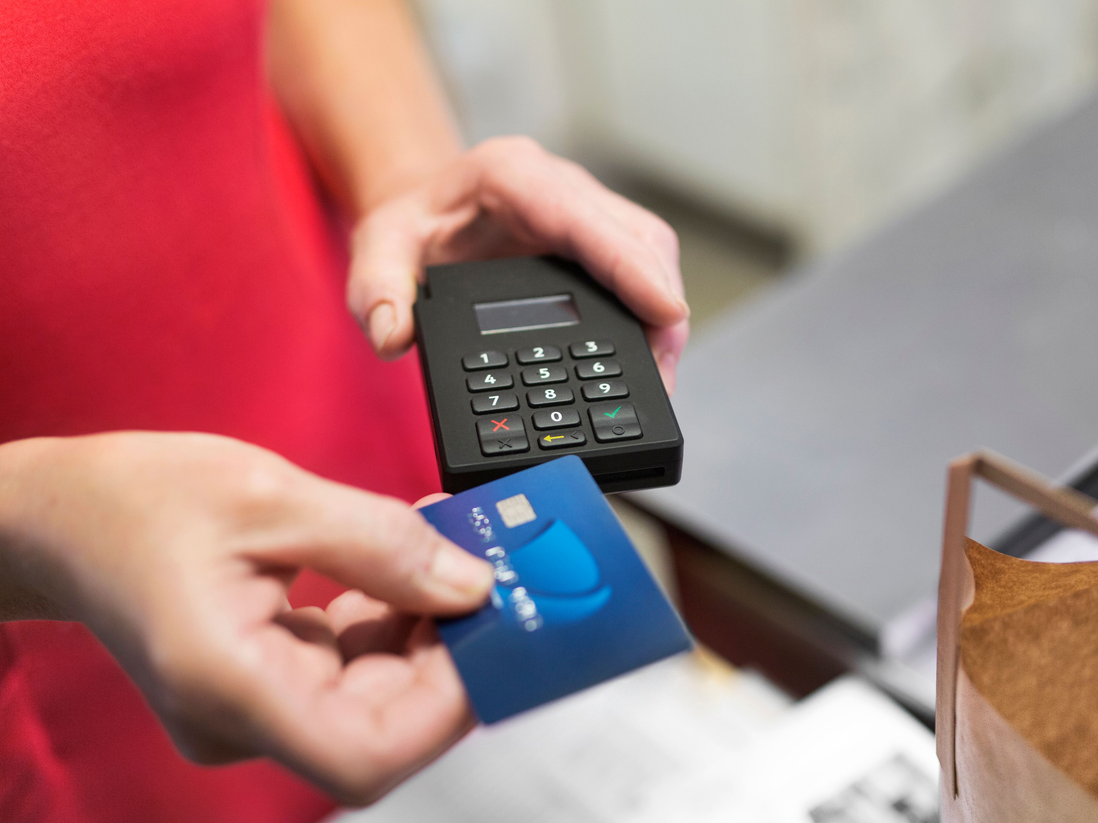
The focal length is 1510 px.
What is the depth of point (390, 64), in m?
0.65
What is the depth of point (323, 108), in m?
0.64
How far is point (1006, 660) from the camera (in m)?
0.36
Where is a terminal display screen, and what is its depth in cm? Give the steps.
Location: (526, 314)
Opposite edges: (474, 315), (577, 309)
Size in pixels = √((577 - 474)² + (315 - 309)²) = 103 px
Actual size ≈ 3.4 cm
Distance from the camera = focal length × actual size / size in pixels = 1510 × 3.4 / 103 = 49.8 cm
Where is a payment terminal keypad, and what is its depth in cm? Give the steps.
Location: (539, 374)
Opposite edges: (416, 303), (680, 460)
Size in pixels = √((680 - 416)² + (460 - 303)²) = 307 px
Actual size ≈ 9.8 cm
Distance from the camera = focal length × actual size / size in pixels = 1510 × 9.8 / 307 = 48.2 cm
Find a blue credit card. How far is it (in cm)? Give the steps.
Location: (549, 591)
Opposite edges: (519, 474), (577, 689)
Size in pixels = √((577 - 519)² + (689 - 474)²) = 223 px
Actual size ≈ 5.9 cm
Distance from the camera = focal length × actual size / size in pixels = 1510 × 5.9 / 223 = 40.0 cm
